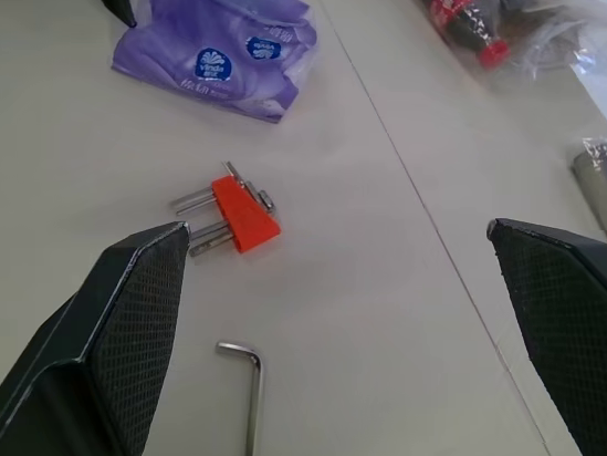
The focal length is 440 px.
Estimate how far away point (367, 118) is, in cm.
38.1
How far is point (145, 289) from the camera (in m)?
0.08
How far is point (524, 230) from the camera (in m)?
0.09
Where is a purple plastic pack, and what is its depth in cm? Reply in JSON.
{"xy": [230, 43], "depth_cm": 29.2}
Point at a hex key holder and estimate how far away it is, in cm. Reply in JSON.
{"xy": [224, 348], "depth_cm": 23.4}
